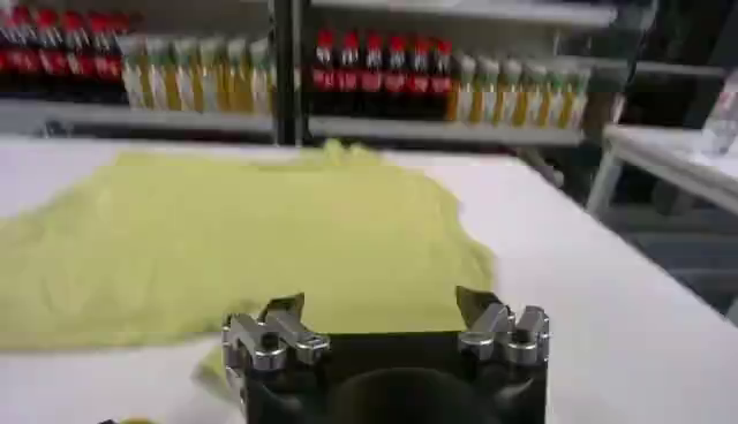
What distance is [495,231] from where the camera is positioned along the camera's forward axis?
397 mm

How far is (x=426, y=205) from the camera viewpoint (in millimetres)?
430

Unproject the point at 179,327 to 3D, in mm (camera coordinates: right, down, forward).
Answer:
(-130, 72, 254)

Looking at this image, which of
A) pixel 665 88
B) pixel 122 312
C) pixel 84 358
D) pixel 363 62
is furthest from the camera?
pixel 665 88

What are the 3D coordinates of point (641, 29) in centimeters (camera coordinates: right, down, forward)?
(73.2, -51.8, 103.0)

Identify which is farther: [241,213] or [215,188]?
[215,188]

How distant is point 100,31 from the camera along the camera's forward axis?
3.125 feet

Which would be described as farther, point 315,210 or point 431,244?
point 315,210

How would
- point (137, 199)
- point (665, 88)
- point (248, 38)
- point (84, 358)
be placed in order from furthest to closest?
point (665, 88) → point (248, 38) → point (137, 199) → point (84, 358)

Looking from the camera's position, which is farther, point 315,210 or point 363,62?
point 363,62

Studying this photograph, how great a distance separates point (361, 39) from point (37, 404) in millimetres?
1009

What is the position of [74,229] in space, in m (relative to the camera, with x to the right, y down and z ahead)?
(-0.267, 0.009, 0.337)

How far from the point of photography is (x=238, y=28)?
107.0 centimetres

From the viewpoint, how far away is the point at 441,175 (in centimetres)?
50.5

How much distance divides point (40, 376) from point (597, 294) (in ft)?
1.30

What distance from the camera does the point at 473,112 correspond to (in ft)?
3.60

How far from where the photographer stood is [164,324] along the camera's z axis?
0.837 ft

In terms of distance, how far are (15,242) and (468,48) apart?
113.6 cm

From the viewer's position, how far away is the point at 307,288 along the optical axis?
29.6cm

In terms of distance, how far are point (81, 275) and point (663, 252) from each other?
1939 mm

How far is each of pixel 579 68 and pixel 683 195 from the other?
66.01 inches

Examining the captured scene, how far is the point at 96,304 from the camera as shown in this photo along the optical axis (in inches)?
10.41

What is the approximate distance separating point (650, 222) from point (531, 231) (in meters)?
2.17
